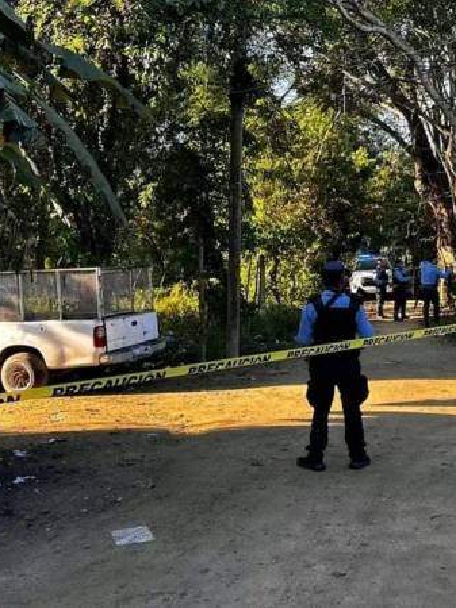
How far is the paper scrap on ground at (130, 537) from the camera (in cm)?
502.0
